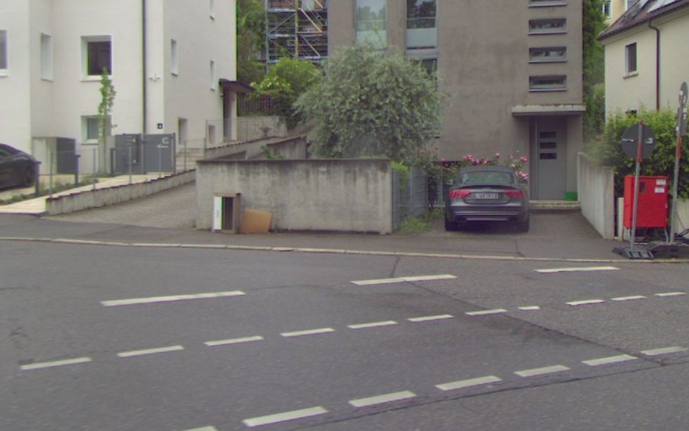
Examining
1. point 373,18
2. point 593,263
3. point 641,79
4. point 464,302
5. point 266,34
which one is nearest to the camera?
point 464,302

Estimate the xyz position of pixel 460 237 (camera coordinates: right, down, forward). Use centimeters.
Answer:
(211, 39, 1315)

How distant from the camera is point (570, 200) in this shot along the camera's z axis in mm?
19762

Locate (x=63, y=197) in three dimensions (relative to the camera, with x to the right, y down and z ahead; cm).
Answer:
(-663, -41, 1738)

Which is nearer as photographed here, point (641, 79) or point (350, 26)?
point (350, 26)

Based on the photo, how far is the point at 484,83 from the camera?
21902 millimetres

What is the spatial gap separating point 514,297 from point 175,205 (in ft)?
38.6

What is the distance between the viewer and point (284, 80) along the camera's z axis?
123 feet

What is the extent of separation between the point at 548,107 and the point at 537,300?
49.6 ft

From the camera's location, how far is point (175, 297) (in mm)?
7778

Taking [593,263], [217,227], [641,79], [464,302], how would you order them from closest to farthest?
[464,302] < [593,263] < [217,227] < [641,79]

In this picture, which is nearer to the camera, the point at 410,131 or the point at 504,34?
the point at 410,131

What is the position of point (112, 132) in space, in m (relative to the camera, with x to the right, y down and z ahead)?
(-7.78, -2.67, 24.48)

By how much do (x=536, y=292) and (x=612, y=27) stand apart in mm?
29706

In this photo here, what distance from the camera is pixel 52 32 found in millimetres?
26031

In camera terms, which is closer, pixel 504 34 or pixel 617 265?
pixel 617 265

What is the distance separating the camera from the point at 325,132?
19.0m

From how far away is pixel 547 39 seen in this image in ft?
70.2

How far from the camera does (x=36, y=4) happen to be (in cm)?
2532

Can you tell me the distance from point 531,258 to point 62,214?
992cm

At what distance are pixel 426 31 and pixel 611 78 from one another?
16.2 m

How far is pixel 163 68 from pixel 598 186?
17.0 metres

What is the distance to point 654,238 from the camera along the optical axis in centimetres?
1216
